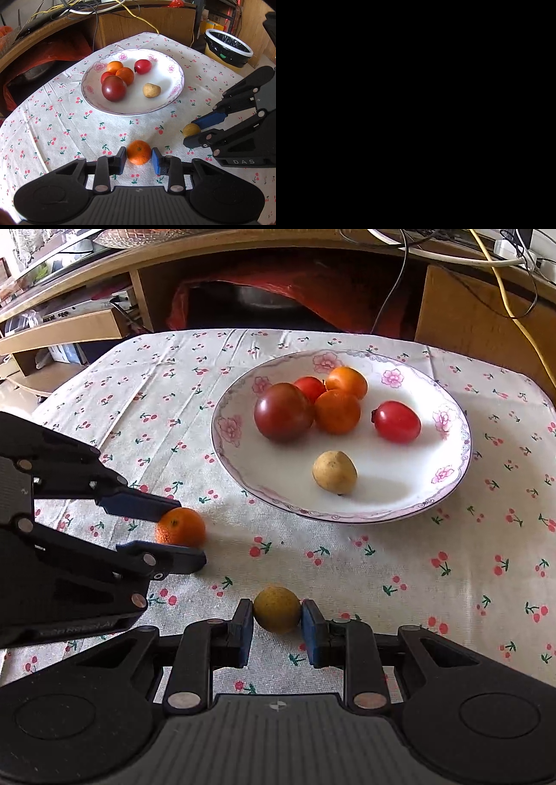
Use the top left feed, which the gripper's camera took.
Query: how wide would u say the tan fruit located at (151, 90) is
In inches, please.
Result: about 1.1 in
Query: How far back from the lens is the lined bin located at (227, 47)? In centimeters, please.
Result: about 35.6 cm
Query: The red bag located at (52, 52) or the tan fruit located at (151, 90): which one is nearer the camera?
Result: the tan fruit
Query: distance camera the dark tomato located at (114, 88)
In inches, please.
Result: about 7.3 in
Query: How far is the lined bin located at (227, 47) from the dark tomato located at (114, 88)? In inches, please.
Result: about 19.4 in
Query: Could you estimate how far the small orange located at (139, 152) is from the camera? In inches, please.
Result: about 5.7 in
